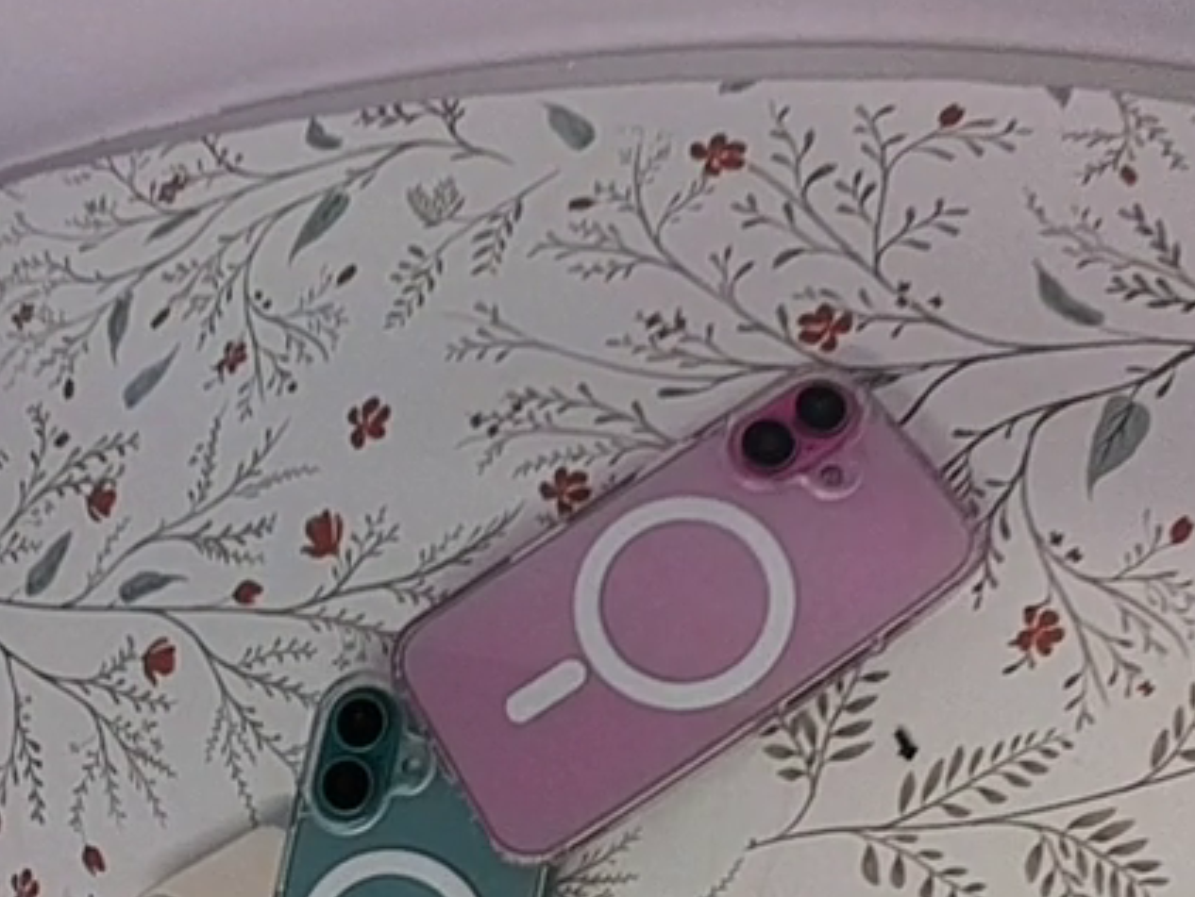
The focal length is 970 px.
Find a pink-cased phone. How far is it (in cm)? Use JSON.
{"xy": [627, 646], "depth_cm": 24.3}
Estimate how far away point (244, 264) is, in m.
0.348
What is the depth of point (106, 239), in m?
0.385
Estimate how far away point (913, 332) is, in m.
0.258
